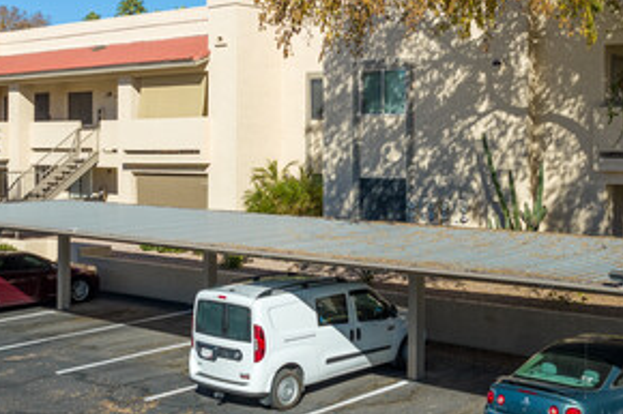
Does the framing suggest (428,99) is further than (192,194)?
No

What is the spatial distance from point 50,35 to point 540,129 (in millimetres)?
24883

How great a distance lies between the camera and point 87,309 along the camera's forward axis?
910 inches

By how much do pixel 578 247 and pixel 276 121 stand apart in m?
20.6

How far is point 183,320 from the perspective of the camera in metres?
21.5

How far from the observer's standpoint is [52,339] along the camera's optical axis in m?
19.6

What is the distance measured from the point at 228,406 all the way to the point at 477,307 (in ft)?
19.0

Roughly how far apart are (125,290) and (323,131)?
9571 millimetres

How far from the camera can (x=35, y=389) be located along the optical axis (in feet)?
51.5

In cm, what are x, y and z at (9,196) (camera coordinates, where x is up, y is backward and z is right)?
(50, -3815, -1231)

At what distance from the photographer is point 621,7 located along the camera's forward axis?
799 inches

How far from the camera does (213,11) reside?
32635 mm

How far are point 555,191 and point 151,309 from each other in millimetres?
11810

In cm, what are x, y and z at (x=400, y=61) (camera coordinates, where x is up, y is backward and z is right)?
(468, -2854, 286)

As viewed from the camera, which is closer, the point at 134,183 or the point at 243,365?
the point at 243,365

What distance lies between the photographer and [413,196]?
28.7 metres

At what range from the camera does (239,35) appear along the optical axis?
3222 cm

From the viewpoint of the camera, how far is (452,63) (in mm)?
27560

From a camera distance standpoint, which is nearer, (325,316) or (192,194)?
(325,316)

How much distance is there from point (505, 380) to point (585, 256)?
259cm

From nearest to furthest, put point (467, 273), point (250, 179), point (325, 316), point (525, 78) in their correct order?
point (467, 273)
point (325, 316)
point (525, 78)
point (250, 179)

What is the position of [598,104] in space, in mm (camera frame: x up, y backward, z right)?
(2883, -24701, 8045)

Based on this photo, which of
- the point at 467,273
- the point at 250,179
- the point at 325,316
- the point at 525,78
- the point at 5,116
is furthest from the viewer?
the point at 5,116
